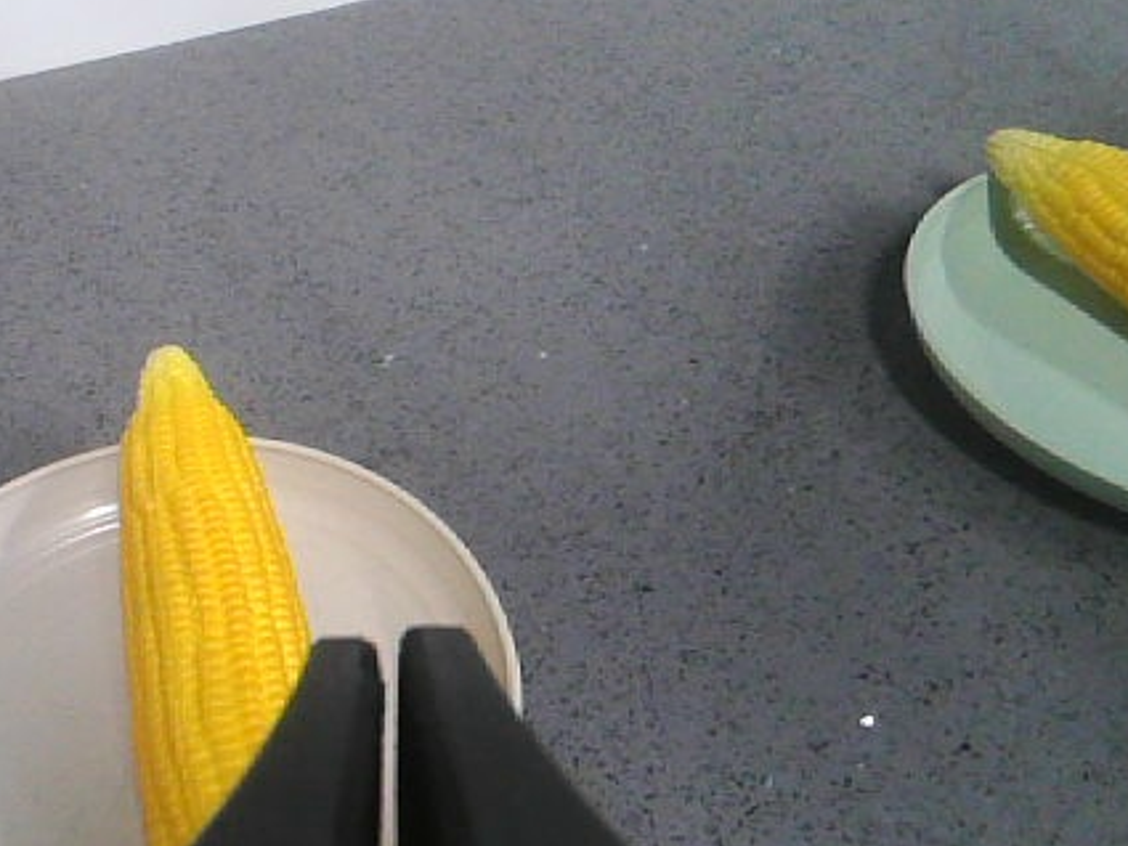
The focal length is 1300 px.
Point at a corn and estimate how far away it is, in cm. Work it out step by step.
Location: (216, 619)
Edges: (127, 612), (301, 600)
Apparent size = sqrt((301 - 127)^2 + (612 - 600)^2) = 174 px
Actual size: about 4.7 cm
Distance = focal length * actual size / apparent size = 1300 * 4.7 / 174 = 35.1 cm
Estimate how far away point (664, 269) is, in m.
0.53
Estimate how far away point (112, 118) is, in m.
0.62
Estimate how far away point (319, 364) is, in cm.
49.4
